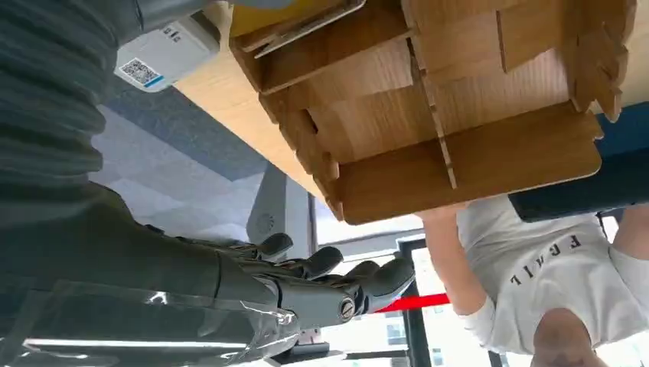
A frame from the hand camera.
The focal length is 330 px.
Is it the case that the spot at pixel x=440, y=151 is closer to the camera than the spot at pixel x=403, y=240? Write 1 for yes and 0 for no. 1
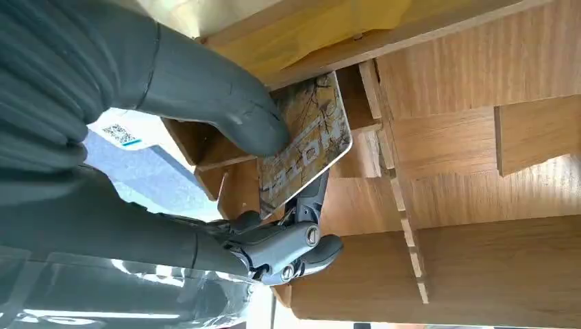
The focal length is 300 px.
Is it the case that the spot at pixel x=428, y=317 is closer to the camera than the spot at pixel x=210, y=209? Write 1 for yes and 0 for no. 1
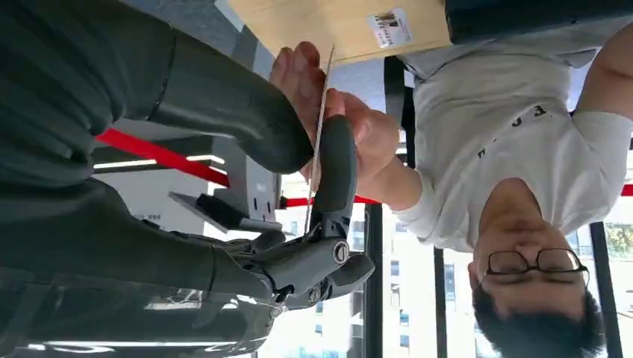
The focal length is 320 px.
Is it the case that the spot at pixel x=528, y=73 is closer to the camera than the spot at pixel x=339, y=46? Write 1 for yes and 0 for no. 0
